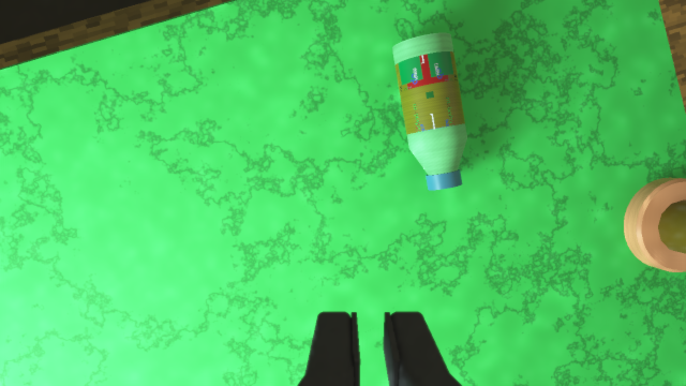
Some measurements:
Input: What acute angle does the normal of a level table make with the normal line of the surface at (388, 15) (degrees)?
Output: 0
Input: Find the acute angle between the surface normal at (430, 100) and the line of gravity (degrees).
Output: 17
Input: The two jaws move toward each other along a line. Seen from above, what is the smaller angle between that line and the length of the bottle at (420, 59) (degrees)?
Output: 79
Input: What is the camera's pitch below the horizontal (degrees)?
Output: 84
